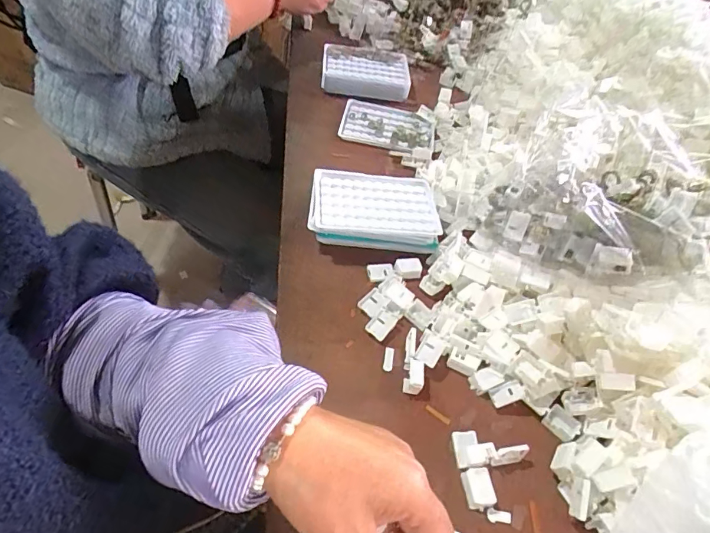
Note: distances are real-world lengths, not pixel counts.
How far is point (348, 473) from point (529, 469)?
18.9cm

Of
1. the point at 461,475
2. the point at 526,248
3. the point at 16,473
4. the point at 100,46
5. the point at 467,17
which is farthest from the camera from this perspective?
the point at 467,17

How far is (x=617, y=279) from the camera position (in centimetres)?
40.3

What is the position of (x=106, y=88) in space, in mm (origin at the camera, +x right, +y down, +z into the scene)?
(-400, -287, 727)

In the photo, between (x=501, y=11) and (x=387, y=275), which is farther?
(x=501, y=11)

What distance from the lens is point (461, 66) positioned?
2.481 ft

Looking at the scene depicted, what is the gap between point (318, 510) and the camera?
0.233 meters

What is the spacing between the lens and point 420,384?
1.226 feet

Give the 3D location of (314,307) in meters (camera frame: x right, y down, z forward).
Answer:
(-0.039, 0.039, 0.426)

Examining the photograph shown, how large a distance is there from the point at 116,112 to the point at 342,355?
610 millimetres

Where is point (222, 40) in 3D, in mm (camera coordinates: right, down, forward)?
(-184, -313, 627)

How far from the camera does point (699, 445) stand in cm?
26.5

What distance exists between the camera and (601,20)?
2.553 ft

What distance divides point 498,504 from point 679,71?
621 mm

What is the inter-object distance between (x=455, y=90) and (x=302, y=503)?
0.698m

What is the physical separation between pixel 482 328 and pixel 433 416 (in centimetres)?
9.4

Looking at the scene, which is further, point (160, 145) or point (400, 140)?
point (160, 145)

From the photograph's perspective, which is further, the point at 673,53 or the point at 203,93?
the point at 203,93

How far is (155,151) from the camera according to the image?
77.1cm

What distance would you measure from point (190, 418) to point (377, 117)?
520mm

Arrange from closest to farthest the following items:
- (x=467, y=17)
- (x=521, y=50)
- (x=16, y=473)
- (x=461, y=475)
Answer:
(x=16, y=473) → (x=461, y=475) → (x=521, y=50) → (x=467, y=17)

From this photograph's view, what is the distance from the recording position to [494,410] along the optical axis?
0.382 metres

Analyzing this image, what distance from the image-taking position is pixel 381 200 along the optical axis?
481 mm
